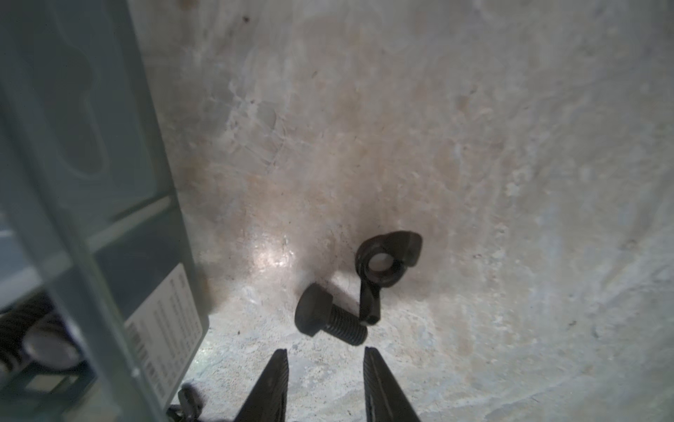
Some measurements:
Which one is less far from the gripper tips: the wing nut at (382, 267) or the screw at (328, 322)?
The screw.
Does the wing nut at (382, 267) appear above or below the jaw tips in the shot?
Above.
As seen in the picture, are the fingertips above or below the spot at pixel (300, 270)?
Below.
